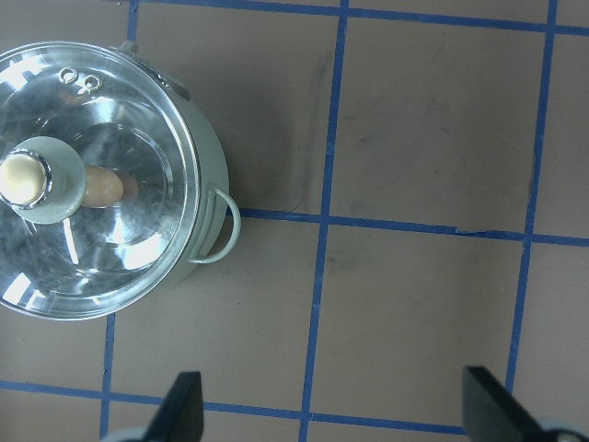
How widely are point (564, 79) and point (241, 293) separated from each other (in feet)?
1.454

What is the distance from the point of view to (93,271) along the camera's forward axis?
17.63 inches

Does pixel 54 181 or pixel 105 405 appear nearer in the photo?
pixel 54 181

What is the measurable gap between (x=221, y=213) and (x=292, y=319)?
0.160 m

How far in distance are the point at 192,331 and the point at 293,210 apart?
0.615 feet

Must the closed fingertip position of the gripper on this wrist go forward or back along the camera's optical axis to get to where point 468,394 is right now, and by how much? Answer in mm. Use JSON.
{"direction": "back", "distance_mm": 20}

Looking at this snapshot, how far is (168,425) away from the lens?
0.110 m

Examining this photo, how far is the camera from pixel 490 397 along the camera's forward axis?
4.89 inches

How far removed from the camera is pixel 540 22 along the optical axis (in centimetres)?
47.5

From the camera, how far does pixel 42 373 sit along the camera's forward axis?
1.691ft

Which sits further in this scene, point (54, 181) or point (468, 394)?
point (54, 181)

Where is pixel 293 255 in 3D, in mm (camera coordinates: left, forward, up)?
(8, 498, -44)

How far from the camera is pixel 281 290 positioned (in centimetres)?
50.1

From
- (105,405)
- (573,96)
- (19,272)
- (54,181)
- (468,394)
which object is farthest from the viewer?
(105,405)

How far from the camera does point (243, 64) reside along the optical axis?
48.7 cm

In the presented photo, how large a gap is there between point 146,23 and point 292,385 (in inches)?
17.92

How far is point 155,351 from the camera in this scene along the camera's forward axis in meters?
0.510

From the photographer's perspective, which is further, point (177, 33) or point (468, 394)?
point (177, 33)

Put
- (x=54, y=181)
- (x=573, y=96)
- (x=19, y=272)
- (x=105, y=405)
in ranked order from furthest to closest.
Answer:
(x=105, y=405) → (x=573, y=96) → (x=19, y=272) → (x=54, y=181)

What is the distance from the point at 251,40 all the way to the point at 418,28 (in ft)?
0.620

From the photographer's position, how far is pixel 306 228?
0.496 meters

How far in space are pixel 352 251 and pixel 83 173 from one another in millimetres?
293

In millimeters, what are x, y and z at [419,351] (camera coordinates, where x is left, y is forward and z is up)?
(-140, 501, -157)

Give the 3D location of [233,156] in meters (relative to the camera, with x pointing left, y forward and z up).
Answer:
(0.077, 0.493, 0.072)

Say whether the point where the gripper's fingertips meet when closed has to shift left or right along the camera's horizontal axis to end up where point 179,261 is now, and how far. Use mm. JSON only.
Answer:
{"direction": "left", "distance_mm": 115}

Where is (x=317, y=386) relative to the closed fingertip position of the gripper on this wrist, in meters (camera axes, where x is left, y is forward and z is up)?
(-0.009, 0.347, -0.140)

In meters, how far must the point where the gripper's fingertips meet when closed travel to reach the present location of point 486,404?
0.056
